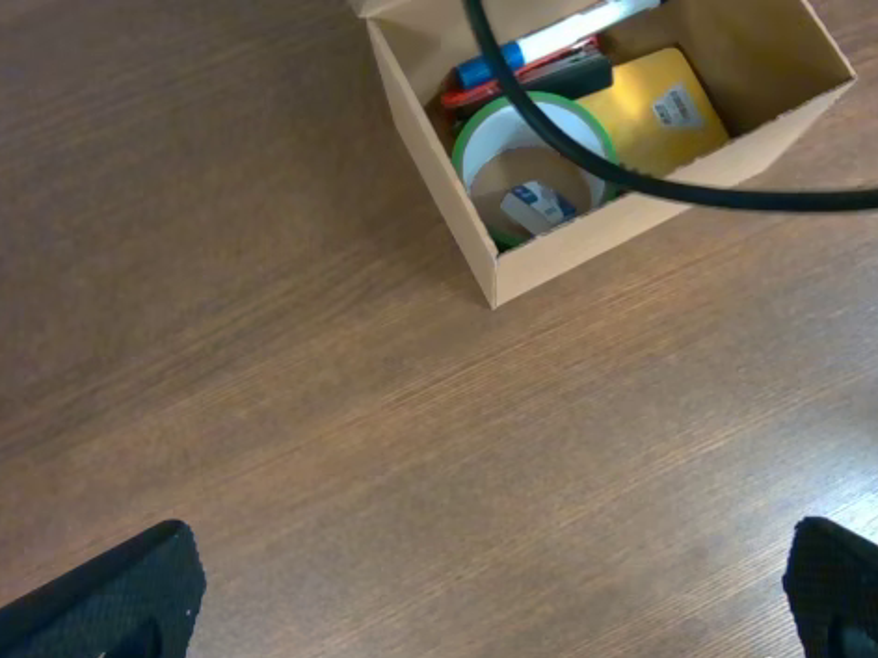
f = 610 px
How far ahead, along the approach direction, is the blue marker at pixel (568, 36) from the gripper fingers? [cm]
32.3

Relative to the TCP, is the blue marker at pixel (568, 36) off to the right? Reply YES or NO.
YES

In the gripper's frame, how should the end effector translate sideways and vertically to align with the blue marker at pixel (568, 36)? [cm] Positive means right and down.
3.9, -7.5

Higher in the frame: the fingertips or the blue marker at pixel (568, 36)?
the blue marker at pixel (568, 36)

